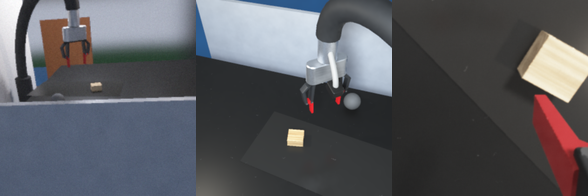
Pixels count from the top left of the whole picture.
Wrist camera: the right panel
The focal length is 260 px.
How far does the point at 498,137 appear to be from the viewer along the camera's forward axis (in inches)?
11.18

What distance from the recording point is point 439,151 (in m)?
0.29

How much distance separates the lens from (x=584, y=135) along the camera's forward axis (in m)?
0.29

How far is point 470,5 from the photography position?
0.736 feet

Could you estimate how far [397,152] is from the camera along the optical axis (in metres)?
0.29

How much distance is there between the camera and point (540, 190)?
0.31m

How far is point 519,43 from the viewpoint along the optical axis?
0.24 meters
